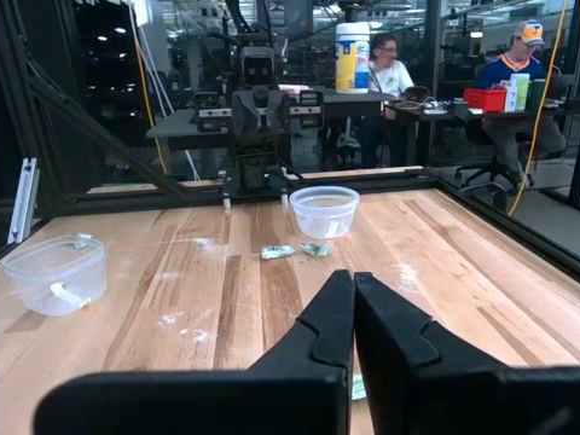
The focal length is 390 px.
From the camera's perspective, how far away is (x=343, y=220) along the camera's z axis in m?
0.572

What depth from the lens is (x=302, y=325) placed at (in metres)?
0.072

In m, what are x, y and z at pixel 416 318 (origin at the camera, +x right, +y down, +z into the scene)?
(0.024, 0.019, 0.073)

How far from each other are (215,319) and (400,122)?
252.5 cm

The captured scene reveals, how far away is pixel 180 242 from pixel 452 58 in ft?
12.039

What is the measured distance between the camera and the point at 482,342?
0.343m

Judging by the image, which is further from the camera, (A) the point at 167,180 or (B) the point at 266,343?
(A) the point at 167,180

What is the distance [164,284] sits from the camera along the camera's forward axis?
47.9 cm

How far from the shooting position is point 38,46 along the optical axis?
2.592 meters

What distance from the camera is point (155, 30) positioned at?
3.139m

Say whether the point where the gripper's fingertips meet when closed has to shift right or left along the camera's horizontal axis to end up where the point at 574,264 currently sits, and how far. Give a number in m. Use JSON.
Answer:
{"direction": "right", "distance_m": 0.320}

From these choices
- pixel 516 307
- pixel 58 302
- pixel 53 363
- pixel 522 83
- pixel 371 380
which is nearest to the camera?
pixel 371 380

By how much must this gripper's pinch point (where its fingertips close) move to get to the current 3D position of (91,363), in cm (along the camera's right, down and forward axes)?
(-19.4, 11.0, 24.9)

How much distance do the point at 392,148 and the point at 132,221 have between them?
2580 millimetres

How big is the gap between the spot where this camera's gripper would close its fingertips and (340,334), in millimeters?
41

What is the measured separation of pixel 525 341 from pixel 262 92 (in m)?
0.440

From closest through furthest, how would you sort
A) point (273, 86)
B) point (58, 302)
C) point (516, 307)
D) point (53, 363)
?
1. point (53, 363)
2. point (516, 307)
3. point (58, 302)
4. point (273, 86)

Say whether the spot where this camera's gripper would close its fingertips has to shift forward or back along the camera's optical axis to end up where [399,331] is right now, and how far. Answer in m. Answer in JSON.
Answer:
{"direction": "back", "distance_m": 0.040}

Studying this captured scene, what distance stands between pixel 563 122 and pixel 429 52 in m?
1.298

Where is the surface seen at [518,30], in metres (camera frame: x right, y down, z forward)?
(1.579, -1.289, 2.563)

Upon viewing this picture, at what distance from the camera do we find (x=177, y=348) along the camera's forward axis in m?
0.368

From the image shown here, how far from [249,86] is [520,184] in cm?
307.1

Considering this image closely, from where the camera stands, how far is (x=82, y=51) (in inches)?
122.23

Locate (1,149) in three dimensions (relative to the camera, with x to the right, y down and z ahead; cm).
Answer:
(-55.4, -13.2, 79.3)

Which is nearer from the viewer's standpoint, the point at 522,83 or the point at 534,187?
the point at 522,83

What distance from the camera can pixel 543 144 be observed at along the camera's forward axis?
8.856 ft

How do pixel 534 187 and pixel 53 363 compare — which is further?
pixel 534 187
